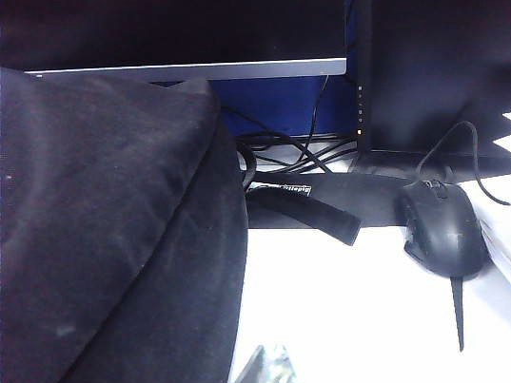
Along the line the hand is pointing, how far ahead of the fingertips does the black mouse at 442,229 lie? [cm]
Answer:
About 22 cm.
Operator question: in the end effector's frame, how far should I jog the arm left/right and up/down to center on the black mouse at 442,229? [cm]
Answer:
It's 11 cm right and 14 cm down.
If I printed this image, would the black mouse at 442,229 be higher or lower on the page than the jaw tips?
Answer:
In the image, the black mouse at 442,229 appears higher than the jaw tips.
